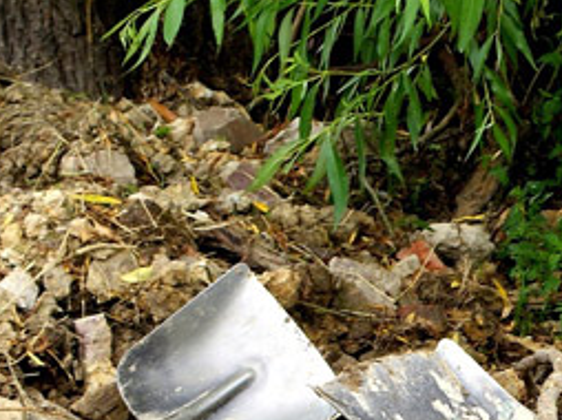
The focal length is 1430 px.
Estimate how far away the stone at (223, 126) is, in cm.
402.7
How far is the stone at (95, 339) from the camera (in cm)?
298.8
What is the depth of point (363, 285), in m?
3.357
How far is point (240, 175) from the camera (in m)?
3.781
